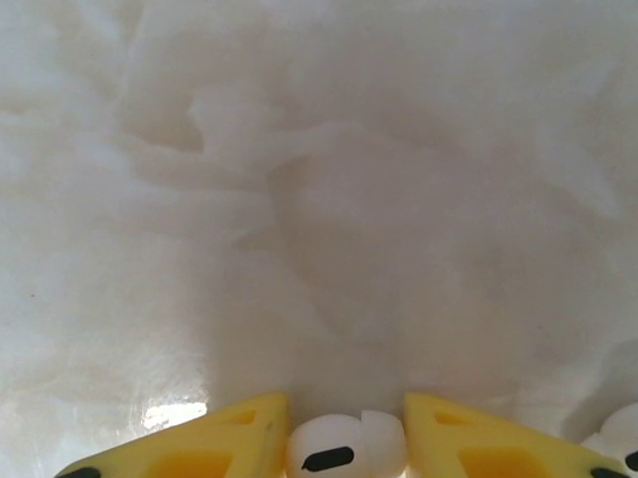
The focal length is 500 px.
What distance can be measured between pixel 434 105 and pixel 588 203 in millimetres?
30

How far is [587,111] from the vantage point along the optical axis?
0.075 m

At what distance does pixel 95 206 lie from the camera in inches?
3.42

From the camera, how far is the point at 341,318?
0.291ft

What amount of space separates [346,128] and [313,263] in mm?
24

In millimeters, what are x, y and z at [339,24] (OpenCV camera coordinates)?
(3, -33, 75)

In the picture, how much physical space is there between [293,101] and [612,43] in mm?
50

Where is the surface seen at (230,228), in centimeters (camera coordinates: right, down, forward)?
(-1.5, -0.2, 8.6)

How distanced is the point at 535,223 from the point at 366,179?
2.9cm

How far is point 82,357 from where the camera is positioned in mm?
95

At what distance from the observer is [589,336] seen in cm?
8.6

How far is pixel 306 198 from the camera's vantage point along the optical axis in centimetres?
8.3

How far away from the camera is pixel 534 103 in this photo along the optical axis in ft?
0.249

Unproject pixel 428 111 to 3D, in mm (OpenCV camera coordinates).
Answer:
(17, -20, 78)

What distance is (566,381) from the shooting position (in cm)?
8.8

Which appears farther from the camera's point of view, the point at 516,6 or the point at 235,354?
the point at 235,354

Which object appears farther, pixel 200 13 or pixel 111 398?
pixel 111 398

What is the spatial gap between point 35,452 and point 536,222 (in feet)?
0.347

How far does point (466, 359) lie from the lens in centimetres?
8.9

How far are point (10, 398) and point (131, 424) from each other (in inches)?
0.95
